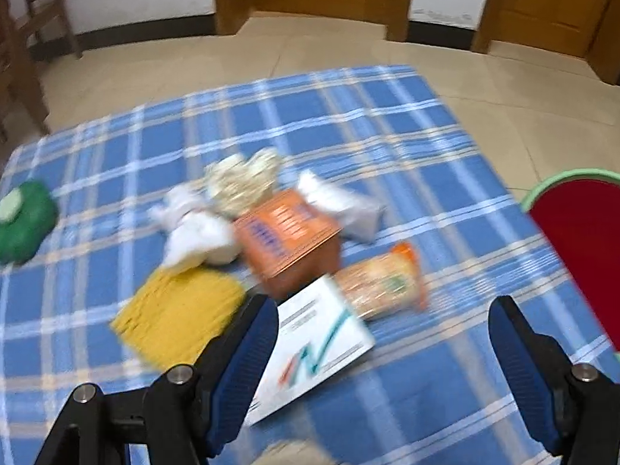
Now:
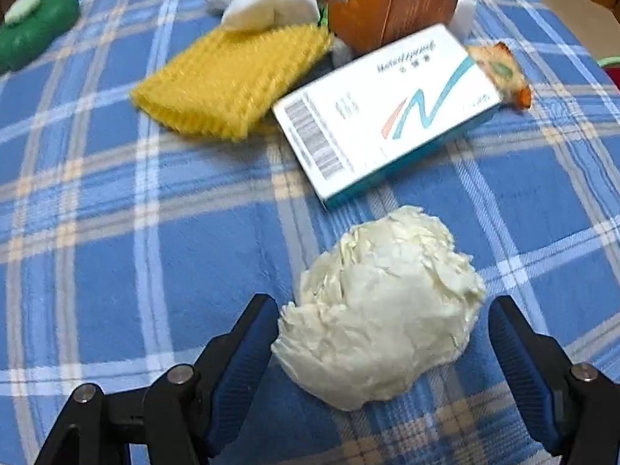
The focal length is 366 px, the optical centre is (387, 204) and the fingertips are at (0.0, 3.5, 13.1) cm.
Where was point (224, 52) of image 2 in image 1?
[171, 293]
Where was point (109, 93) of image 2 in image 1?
[95, 311]
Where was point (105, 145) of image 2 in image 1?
[102, 361]
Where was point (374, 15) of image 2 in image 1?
[267, 280]
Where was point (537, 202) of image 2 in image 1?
[427, 399]
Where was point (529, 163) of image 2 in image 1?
[425, 362]
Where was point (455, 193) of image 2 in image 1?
[354, 402]
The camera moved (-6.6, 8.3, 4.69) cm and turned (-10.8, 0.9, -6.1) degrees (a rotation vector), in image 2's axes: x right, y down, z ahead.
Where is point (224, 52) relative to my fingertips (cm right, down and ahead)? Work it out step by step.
In image 1: (171, 293)
Lens distortion: too large to triangulate
Estimated depth: about 16.5 cm
Right of the camera: about -8.4 cm
Down from the camera: about -7.9 cm
Offset = (right, down, depth) - fingertips = (-8.4, -7.9, 16.5) - (0.0, 3.5, 13.1) = (-8.4, -11.4, 3.4) cm
If I closed now, would that point be between the fingertips? no
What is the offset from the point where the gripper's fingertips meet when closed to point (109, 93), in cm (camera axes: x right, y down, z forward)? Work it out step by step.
In image 1: (95, 311)
Lens distortion: too large to triangulate
Estimated depth: about 16.0 cm
Right of the camera: about -16.2 cm
Down from the camera: about -6.5 cm
Offset = (right, down, depth) - fingertips = (-16.2, -6.5, 16.0) - (0.0, 3.5, 13.1) = (-16.2, -10.0, 2.9) cm
If I closed now, would that point be between the fingertips? no
